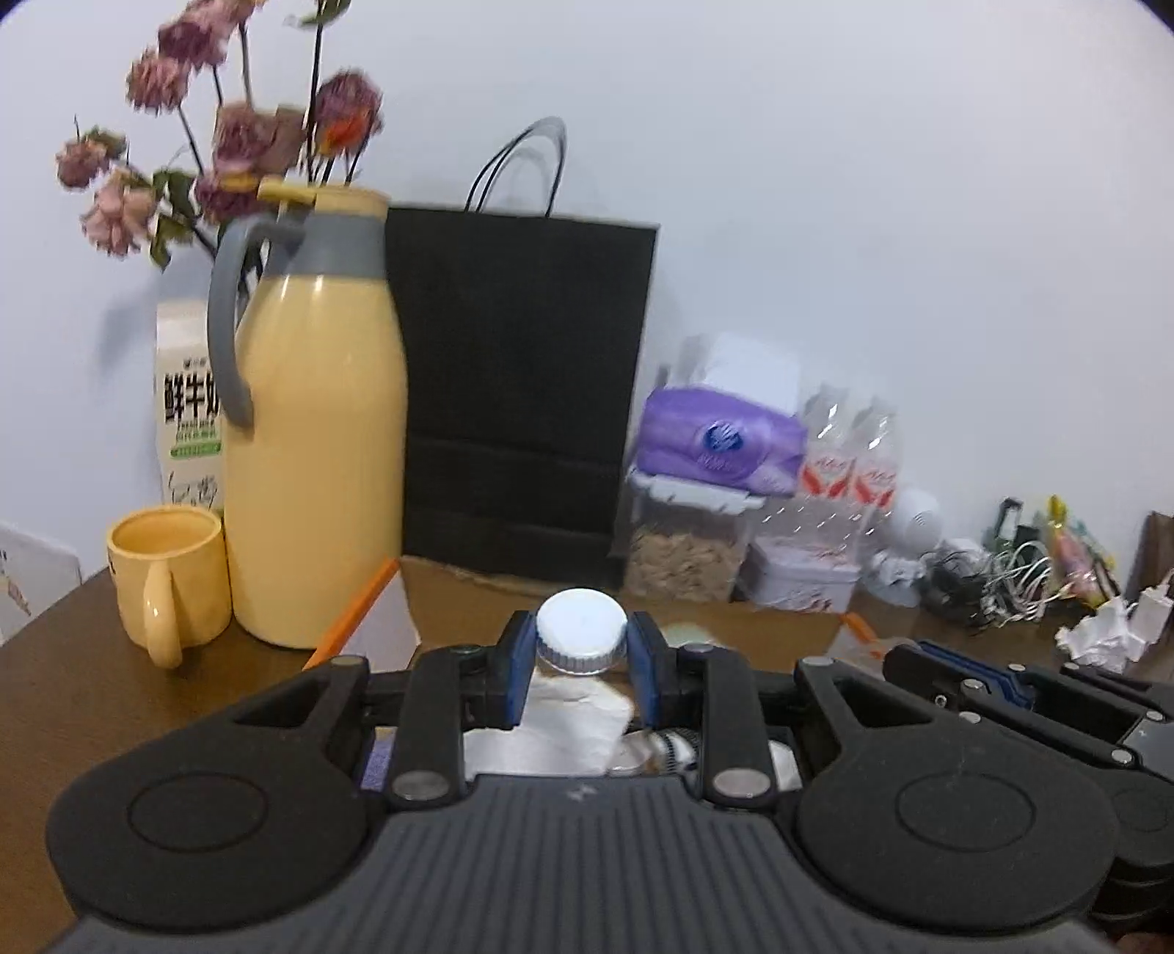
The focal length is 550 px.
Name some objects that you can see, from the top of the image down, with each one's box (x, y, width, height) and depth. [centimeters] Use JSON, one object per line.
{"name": "dried flower", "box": [315, 70, 68, 86], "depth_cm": 30.2}
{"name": "dried flower", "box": [213, 103, 90, 72], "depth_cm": 28.0}
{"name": "dried flower", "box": [194, 175, 72, 50], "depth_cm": 30.4}
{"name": "yellow thermos jug", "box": [208, 178, 199, 471], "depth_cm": 29.7}
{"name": "black paper bag", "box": [387, 207, 269, 379], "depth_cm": 43.8}
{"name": "milk carton", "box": [155, 300, 68, 210], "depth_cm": 37.4}
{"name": "clear plastic bottle", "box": [798, 383, 55, 117], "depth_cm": 53.8}
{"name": "purple tissue pack", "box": [636, 387, 170, 108], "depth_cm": 43.4}
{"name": "clear plastic bottle", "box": [847, 398, 55, 115], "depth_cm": 55.2}
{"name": "clear plastic container", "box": [624, 471, 139, 130], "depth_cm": 46.4}
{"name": "yellow mug", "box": [107, 505, 125, 164], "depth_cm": 27.9}
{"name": "crumpled white tissue", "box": [870, 550, 55, 36], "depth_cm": 58.1}
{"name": "crumpled white tissue", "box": [464, 671, 169, 108], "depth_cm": 23.4}

